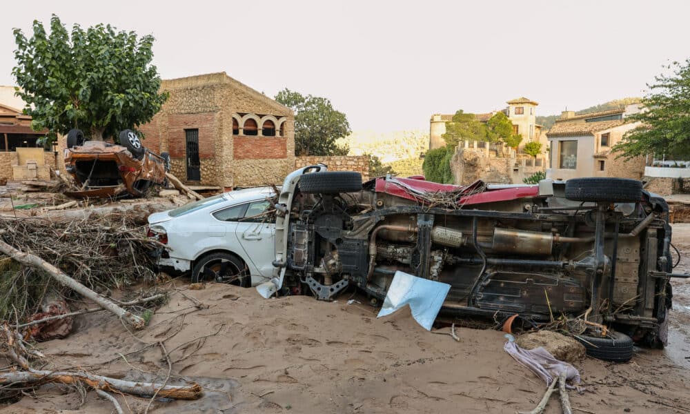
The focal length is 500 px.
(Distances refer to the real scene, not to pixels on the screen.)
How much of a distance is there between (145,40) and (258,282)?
13.9m

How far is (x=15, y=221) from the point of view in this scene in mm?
7477

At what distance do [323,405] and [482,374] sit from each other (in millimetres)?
1611

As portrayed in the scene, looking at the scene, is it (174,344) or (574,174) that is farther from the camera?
(574,174)

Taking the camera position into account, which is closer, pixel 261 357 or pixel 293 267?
pixel 261 357

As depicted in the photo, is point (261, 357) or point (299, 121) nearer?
point (261, 357)

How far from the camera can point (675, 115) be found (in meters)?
28.7

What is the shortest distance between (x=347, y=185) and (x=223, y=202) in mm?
2332

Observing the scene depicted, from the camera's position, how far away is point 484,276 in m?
6.03

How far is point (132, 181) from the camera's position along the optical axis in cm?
1341

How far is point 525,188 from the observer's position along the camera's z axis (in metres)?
6.00

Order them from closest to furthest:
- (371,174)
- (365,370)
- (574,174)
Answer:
(365,370), (371,174), (574,174)

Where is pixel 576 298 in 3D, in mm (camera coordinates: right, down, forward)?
(2635, 1041, 5734)

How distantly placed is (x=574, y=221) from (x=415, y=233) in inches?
73.2

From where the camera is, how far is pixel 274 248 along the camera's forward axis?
7383 millimetres

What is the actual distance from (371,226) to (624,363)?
322 cm

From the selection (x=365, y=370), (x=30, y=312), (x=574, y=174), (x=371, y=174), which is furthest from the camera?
(x=574, y=174)

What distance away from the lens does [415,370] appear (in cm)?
495

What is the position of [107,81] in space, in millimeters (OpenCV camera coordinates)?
(-7948, -4187, 16844)

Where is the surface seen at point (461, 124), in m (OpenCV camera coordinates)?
(14.10, -10.00, 61.09)

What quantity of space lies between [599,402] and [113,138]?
1851cm

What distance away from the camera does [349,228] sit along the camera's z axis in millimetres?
6781

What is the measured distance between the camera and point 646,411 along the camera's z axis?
14.2ft
